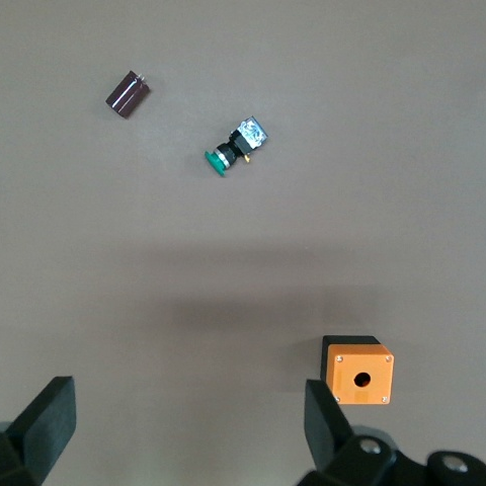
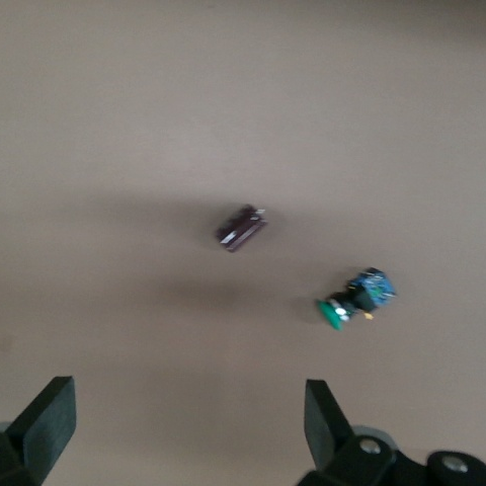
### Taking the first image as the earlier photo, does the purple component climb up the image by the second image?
No

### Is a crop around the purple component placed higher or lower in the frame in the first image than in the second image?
Higher

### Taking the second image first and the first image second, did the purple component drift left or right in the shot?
Left

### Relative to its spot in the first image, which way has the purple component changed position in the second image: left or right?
Right

